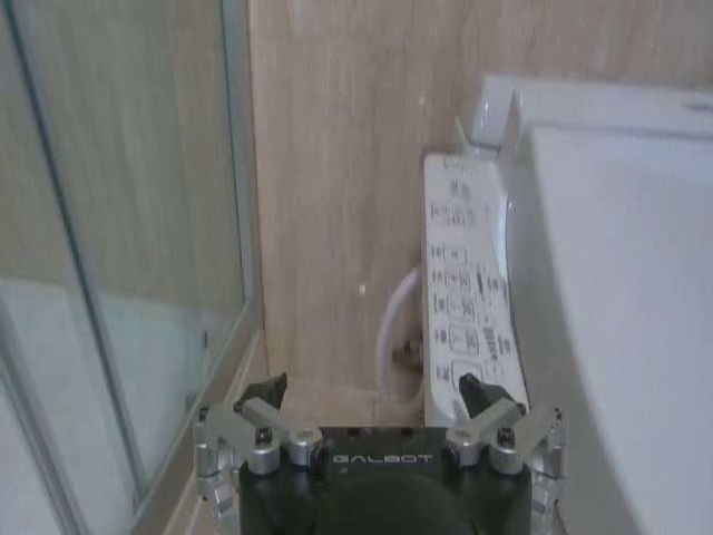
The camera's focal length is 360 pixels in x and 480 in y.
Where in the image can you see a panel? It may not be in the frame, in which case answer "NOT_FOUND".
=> (x=469, y=300)
